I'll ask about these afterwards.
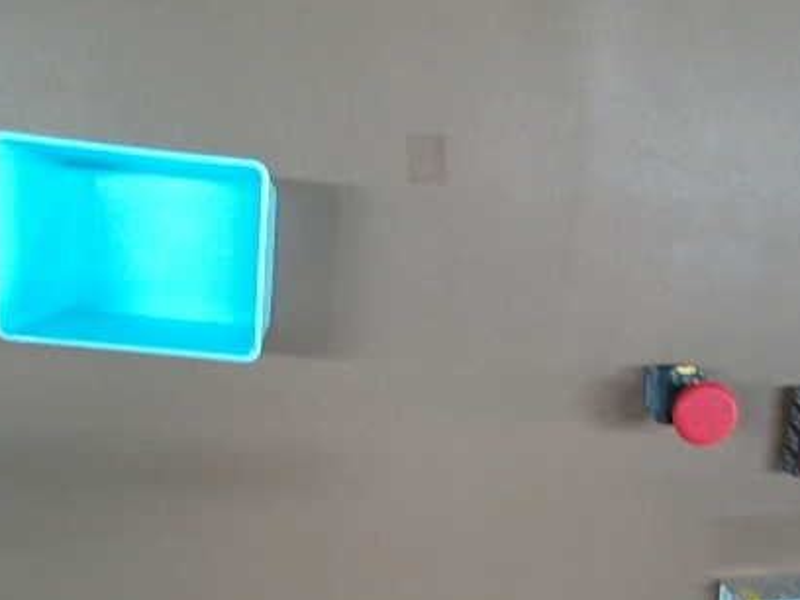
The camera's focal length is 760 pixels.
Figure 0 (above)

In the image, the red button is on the right.
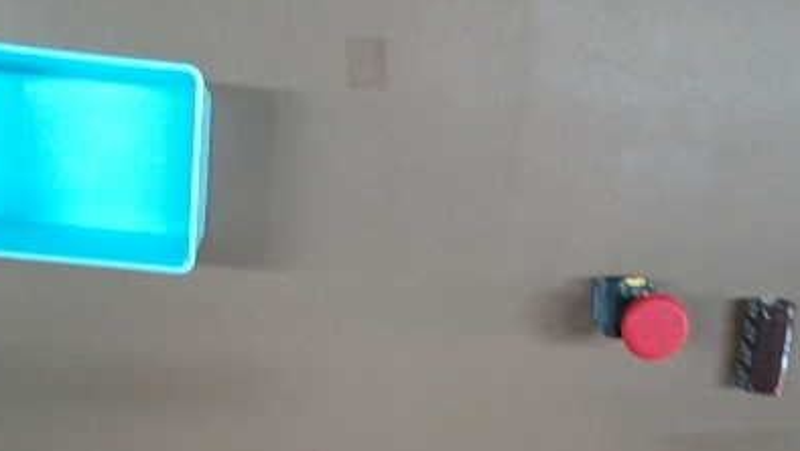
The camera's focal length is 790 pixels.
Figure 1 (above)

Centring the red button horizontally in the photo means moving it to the left.
